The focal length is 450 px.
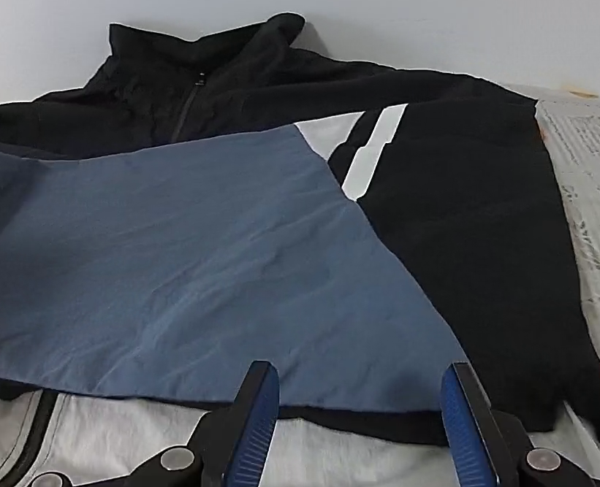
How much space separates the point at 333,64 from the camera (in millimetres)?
394

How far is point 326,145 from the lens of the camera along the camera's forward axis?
30.9cm

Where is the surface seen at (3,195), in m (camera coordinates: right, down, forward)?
(-0.247, -0.041, 0.314)

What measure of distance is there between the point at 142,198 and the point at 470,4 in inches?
13.28

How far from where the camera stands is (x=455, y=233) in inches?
9.17

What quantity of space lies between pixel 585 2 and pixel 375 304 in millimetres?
382

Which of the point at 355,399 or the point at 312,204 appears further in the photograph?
the point at 312,204

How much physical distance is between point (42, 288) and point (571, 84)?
1.686 ft

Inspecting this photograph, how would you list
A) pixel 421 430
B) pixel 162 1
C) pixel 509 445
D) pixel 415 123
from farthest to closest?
1. pixel 162 1
2. pixel 415 123
3. pixel 421 430
4. pixel 509 445

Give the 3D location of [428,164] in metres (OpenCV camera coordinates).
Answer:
(0.082, -0.051, 0.280)

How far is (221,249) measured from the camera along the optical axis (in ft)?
0.829

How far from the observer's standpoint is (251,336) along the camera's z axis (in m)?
0.205

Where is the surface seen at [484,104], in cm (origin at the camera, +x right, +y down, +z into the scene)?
(14.4, -11.2, 32.6)

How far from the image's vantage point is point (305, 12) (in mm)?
394

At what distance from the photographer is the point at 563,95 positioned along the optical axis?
39.5 centimetres

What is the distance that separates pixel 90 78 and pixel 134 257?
1.022ft

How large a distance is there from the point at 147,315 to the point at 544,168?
0.271 meters

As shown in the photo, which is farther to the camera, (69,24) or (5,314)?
(69,24)

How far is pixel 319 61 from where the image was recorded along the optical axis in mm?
392

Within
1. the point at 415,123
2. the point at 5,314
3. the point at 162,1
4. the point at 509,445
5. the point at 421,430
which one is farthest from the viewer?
the point at 162,1

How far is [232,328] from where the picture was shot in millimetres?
210

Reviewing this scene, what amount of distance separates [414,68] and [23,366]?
0.419 metres

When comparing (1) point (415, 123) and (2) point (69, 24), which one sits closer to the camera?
(1) point (415, 123)
